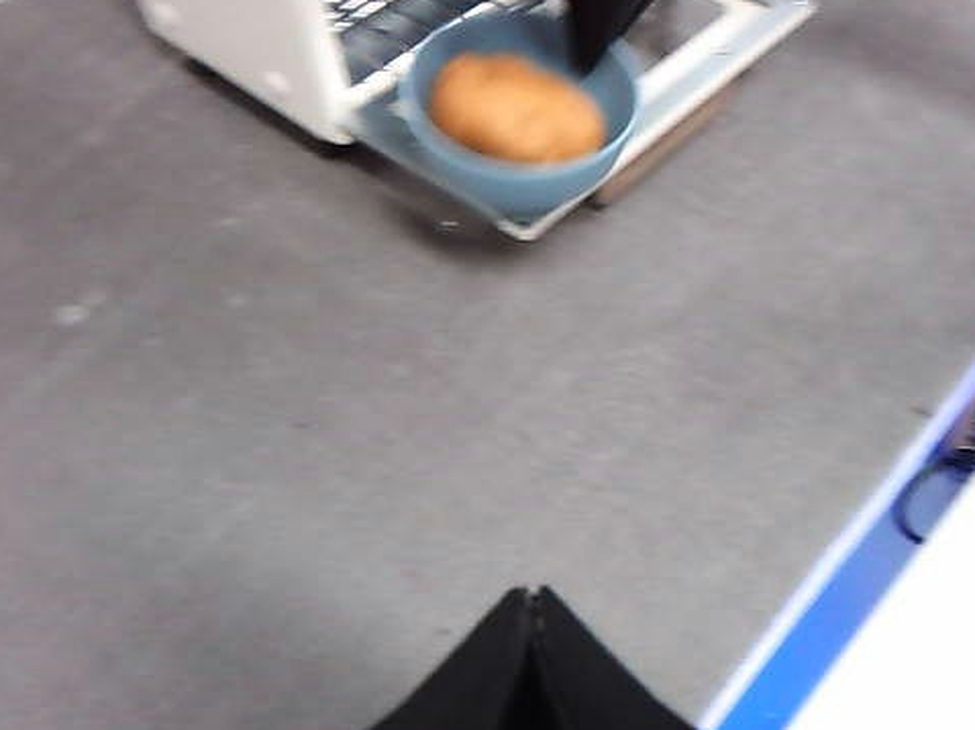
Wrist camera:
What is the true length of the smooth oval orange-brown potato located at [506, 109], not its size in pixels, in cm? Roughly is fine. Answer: 10
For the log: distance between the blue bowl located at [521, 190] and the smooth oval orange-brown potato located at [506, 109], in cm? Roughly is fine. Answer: 5
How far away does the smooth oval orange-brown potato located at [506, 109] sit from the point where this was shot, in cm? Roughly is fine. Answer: 52
